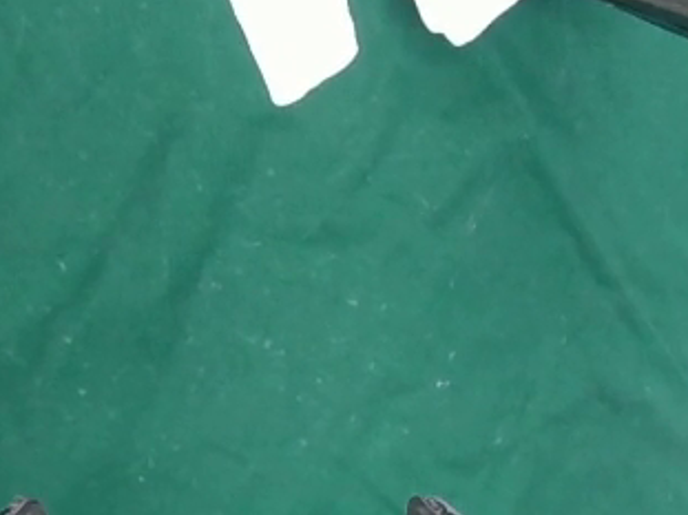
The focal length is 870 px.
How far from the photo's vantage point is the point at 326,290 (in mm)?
341

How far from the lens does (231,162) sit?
1.022ft

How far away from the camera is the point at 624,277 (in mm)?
472

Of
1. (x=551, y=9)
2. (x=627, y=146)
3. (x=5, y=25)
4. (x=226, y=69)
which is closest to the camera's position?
(x=5, y=25)

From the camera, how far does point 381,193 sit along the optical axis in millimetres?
358

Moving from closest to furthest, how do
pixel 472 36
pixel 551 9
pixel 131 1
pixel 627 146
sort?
pixel 131 1
pixel 472 36
pixel 551 9
pixel 627 146

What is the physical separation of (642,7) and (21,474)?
25.9cm

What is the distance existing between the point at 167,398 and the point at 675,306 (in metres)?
0.328

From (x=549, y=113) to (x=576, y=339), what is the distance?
0.370 feet

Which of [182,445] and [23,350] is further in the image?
[182,445]

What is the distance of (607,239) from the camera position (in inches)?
18.09

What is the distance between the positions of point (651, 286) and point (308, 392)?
0.240 m

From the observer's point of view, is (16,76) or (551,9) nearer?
(16,76)

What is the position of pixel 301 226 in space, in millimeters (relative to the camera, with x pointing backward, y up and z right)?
(-333, 11, -17)

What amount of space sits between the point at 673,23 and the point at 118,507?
25.1 centimetres

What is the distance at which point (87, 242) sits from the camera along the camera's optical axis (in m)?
0.276

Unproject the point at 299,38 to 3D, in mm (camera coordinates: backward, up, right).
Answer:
(-330, 80, -17)

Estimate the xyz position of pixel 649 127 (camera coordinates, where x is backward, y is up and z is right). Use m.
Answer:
(-0.480, 0.067, 0.160)

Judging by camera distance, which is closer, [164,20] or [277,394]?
[164,20]

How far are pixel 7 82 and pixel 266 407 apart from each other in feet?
0.477

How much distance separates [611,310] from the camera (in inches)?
18.34

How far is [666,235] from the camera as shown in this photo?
49.6cm

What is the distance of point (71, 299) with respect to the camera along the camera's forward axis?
0.272 m
